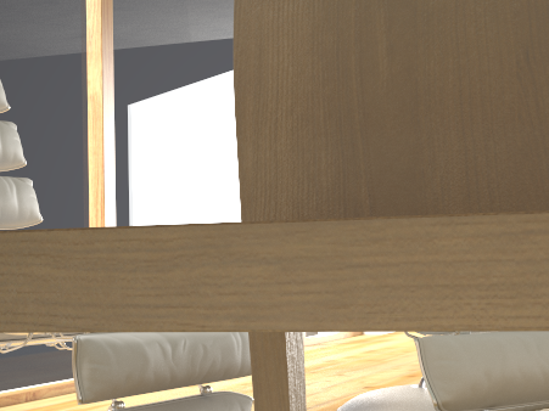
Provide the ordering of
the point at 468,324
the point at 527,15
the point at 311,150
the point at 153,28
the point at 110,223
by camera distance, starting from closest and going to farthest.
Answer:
the point at 468,324
the point at 527,15
the point at 311,150
the point at 110,223
the point at 153,28

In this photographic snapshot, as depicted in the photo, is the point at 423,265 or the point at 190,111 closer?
the point at 423,265

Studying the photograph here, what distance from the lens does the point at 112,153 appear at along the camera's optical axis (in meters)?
4.18

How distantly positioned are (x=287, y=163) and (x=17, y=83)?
9.69ft

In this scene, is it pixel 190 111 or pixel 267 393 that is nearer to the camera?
pixel 267 393

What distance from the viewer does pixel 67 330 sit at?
20.7 inches

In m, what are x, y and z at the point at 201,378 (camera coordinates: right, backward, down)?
(-0.15, -2.28, 0.36)

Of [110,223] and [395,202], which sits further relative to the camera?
[110,223]

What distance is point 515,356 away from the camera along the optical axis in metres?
1.78

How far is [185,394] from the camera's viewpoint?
369 cm

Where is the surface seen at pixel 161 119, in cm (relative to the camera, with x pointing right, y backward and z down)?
(-47, -457, -36)

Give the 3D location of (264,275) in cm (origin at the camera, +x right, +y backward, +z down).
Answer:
(0, -49, 3)

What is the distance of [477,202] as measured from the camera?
0.84 m

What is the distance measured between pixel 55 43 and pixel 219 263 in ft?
11.6

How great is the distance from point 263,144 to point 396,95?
12 cm

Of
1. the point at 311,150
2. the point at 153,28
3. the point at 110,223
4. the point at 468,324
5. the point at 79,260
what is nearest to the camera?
the point at 468,324

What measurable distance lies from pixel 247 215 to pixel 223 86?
4.24 metres

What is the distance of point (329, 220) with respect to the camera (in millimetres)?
475

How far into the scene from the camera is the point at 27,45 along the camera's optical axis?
12.3 ft

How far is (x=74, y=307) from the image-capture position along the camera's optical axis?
0.52 m

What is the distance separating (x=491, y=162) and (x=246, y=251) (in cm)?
40

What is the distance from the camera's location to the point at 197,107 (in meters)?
4.87

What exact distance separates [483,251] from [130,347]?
1701 mm
